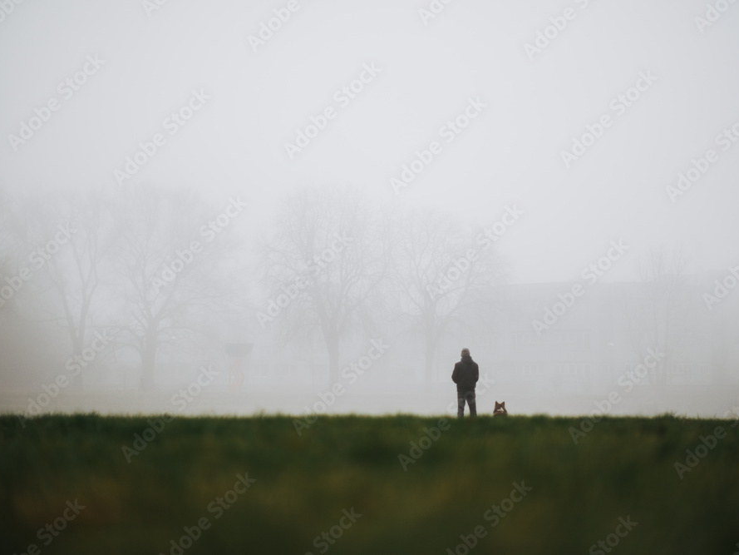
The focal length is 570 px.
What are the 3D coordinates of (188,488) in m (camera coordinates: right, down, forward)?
(-1.28, 1.49, 4.07)

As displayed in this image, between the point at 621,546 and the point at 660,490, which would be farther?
the point at 660,490

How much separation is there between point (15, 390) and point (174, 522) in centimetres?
4382

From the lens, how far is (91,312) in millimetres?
47501

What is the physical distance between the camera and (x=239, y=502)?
3755 millimetres

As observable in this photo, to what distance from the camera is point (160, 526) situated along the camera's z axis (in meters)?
3.42

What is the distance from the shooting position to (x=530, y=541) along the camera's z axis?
3.23 meters

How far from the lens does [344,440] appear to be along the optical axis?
626 centimetres

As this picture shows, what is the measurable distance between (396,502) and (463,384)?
11.0 m

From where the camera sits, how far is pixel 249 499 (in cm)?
377

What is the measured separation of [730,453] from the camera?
5.62 m

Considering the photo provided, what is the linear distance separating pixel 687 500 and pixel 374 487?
2.17 metres

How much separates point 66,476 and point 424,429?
4408 mm

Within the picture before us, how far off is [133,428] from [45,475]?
10.1 feet

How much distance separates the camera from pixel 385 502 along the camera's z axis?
3.79 meters

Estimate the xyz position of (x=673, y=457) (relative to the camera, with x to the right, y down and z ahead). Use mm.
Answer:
(2859, 1689, 5302)

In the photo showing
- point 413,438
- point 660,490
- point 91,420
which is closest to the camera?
point 660,490

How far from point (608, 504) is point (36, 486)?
13.0 ft

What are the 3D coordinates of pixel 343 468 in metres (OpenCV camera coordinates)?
(-0.21, 1.59, 4.75)

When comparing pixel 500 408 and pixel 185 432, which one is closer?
pixel 185 432

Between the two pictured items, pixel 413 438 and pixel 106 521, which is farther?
pixel 413 438

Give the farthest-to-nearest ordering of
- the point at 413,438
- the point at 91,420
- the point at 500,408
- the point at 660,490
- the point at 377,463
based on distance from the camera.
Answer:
the point at 500,408 > the point at 91,420 > the point at 413,438 > the point at 377,463 > the point at 660,490

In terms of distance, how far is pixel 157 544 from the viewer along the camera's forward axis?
3.21m
